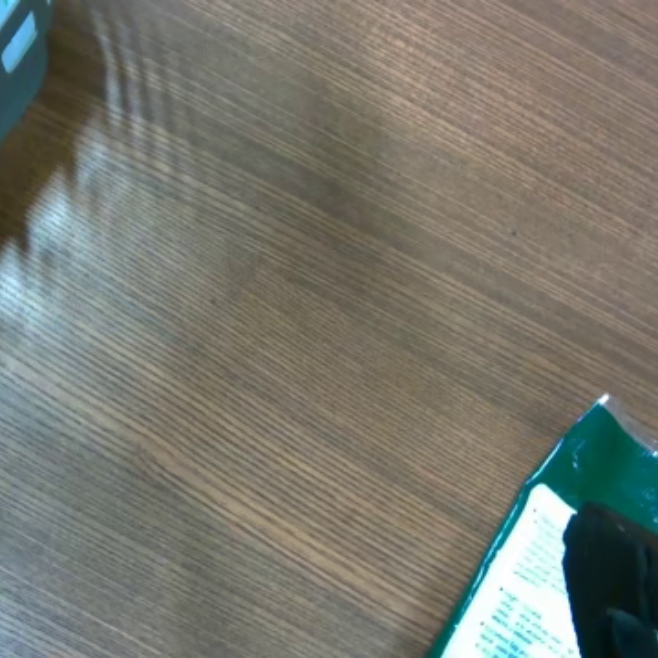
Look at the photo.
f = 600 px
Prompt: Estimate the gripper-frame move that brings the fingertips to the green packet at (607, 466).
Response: 14.9 centimetres to the right, 8.9 centimetres down and 12.8 centimetres forward

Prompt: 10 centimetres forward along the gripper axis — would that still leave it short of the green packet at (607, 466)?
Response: Yes

